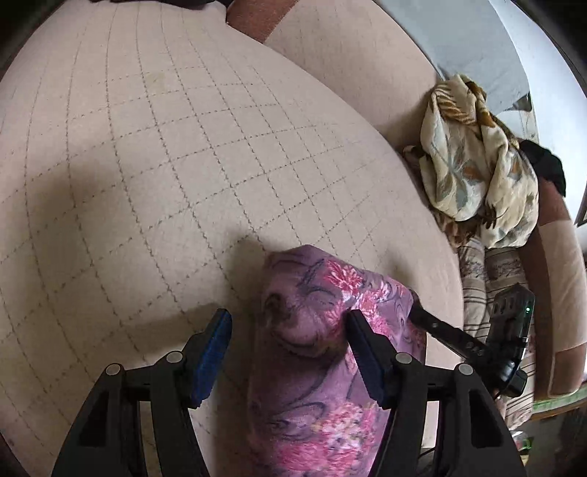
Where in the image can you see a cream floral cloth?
(481, 161)

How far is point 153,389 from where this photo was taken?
0.055m

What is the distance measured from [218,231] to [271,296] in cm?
6.2

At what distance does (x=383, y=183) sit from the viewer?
30.8 centimetres

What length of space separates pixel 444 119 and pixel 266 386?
21.32 inches

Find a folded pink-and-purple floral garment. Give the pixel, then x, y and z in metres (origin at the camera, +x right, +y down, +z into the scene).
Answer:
[323, 371], at (0.015, 0.051, 0.087)

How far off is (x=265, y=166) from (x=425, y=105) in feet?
1.399

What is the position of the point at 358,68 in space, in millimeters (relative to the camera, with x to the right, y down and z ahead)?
(127, -336, 299)

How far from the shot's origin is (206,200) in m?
0.134

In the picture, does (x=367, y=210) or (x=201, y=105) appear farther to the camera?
(x=367, y=210)

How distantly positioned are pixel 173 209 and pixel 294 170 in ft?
0.369

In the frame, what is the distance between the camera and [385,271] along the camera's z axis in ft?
0.787

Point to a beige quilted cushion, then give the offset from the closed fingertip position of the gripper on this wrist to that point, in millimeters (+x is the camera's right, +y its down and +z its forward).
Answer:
(183, 165), offset (-69, -91, -2)

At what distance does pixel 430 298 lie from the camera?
1.043ft

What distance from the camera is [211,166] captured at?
14.2cm

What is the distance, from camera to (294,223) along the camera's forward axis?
0.175 metres

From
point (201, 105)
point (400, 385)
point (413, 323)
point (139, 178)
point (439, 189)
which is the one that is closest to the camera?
point (400, 385)

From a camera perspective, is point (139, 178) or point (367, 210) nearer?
point (139, 178)

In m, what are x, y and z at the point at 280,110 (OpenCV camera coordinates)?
(-0.009, -0.151, 0.207)

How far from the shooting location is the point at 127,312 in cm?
9.0
